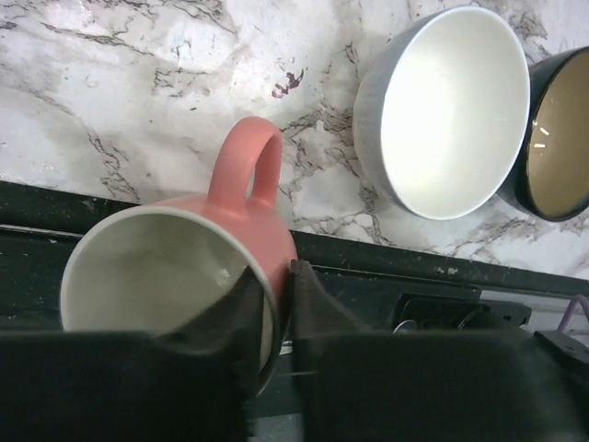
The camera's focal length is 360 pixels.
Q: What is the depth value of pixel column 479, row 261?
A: Roughly 35.3cm.
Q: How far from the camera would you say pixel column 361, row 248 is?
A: Maybe 28.7cm.
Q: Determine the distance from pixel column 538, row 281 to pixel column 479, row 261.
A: 12.3cm or so.
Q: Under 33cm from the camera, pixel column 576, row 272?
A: No
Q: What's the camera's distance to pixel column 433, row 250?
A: Depth: 31.9cm.
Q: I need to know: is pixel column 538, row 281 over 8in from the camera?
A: Yes
